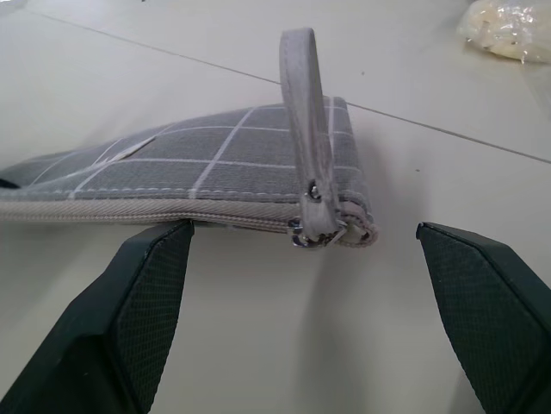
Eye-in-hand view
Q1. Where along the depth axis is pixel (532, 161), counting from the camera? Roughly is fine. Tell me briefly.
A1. Estimated at 20 centimetres.

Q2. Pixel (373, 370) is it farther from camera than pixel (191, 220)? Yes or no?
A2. Yes.

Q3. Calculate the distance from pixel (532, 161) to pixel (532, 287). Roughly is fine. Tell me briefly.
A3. About 17 centimetres.

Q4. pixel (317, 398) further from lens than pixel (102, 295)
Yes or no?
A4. Yes.

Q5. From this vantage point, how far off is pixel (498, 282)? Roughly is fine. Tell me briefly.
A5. Approximately 7 centimetres.

